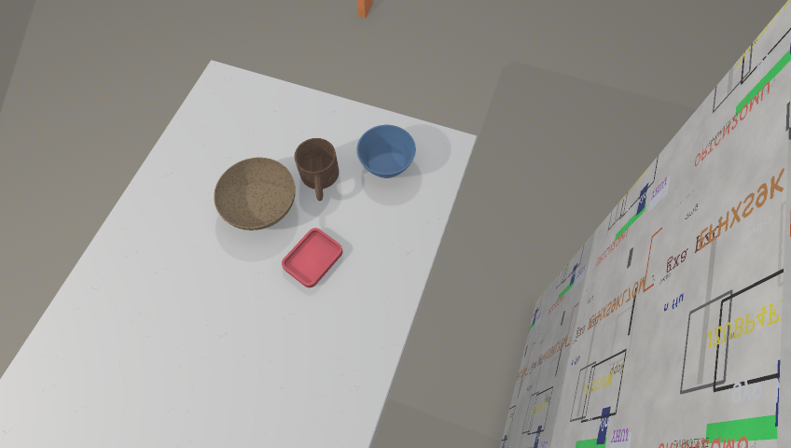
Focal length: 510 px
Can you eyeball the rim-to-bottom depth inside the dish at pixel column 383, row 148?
approx. 41 millimetres
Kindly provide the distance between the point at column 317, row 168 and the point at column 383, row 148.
approx. 131 millimetres
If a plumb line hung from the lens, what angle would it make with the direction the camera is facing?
approx. 25 degrees
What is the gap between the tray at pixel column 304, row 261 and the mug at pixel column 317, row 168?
approx. 48 millimetres
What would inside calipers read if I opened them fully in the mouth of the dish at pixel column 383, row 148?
approx. 102 millimetres
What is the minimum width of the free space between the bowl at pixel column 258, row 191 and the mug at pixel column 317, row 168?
approx. 15 millimetres
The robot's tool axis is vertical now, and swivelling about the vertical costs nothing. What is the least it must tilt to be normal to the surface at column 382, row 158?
approx. 0 degrees
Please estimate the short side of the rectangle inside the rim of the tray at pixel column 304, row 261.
approx. 62 millimetres
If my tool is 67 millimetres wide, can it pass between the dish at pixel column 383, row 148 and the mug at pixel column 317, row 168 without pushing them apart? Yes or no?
no
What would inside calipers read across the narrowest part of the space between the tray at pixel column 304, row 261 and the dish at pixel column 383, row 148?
approx. 136 millimetres
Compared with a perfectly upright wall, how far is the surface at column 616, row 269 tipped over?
approx. 0 degrees
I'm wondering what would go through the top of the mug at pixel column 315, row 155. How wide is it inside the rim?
approx. 68 millimetres
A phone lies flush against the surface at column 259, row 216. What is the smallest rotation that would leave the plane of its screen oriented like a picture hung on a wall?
approx. 90 degrees
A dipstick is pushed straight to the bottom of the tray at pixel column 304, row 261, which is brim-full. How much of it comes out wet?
approx. 8 millimetres
